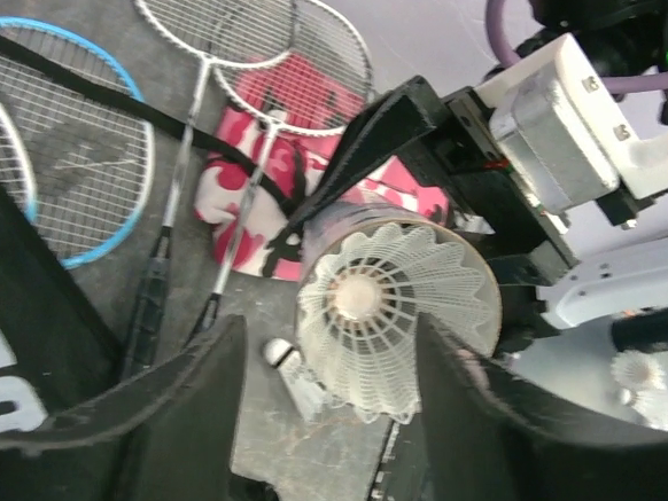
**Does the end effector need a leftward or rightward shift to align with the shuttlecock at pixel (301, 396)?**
left

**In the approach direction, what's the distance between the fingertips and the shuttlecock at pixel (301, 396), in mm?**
121

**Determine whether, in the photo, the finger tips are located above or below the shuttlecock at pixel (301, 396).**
above

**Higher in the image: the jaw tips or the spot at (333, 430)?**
the jaw tips

